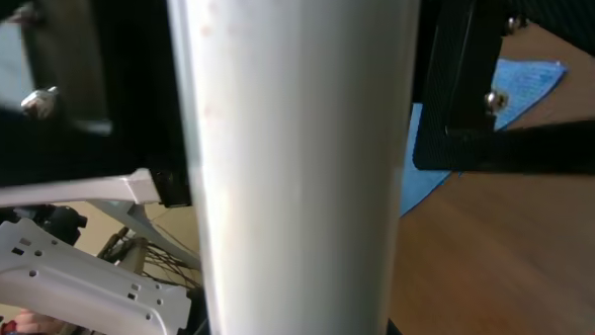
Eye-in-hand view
Point (580, 12) vs point (406, 298): is the first one farther from the camera?
A. Yes B. No
Answer: B
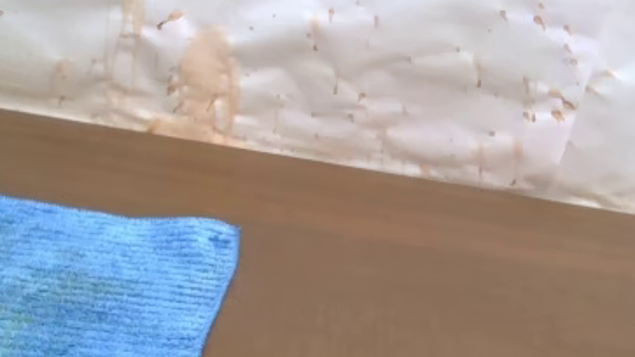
Point (98, 331) vs point (602, 7): is the first one farther from the camera?
A. No B. Yes
Answer: A
